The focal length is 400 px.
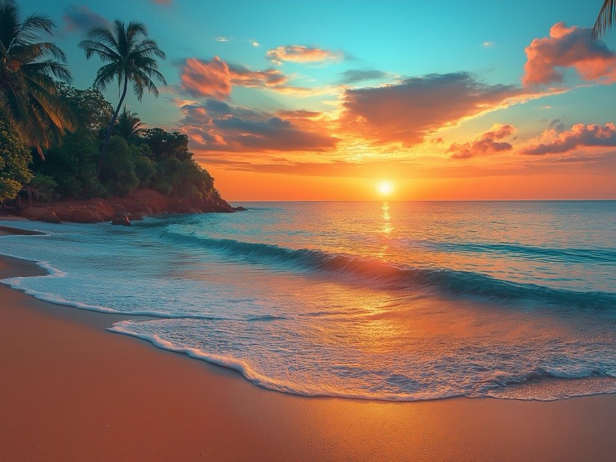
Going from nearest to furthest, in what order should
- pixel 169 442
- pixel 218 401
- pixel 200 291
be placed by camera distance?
pixel 169 442
pixel 218 401
pixel 200 291

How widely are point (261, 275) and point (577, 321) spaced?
7839 millimetres

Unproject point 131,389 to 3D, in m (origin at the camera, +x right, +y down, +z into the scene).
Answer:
(-1.60, 1.45, 3.77)

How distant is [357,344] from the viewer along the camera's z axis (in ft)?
17.1

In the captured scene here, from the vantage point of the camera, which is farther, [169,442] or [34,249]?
[34,249]

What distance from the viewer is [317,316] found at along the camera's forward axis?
6.81 m

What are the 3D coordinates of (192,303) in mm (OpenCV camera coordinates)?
(-2097, 1338, 7476)

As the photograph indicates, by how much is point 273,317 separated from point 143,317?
203 centimetres

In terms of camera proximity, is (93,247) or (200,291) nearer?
(200,291)

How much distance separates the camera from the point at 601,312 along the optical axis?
696 cm

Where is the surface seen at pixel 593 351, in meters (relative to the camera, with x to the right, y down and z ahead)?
(3.72, 1.57, 4.85)

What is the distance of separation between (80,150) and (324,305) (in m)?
35.7

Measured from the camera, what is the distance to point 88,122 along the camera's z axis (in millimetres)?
44841

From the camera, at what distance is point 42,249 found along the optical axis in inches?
580

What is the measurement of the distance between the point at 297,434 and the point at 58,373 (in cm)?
260

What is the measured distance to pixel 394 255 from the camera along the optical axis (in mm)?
15577

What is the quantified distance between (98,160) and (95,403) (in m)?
41.9

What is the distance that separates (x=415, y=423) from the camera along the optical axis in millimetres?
3163

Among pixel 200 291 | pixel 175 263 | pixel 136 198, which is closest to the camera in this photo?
pixel 200 291

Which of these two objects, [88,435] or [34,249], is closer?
[88,435]

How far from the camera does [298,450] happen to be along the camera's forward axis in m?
2.80

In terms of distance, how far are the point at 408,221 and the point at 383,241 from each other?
2557 cm

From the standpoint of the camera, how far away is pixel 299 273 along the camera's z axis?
12200 mm
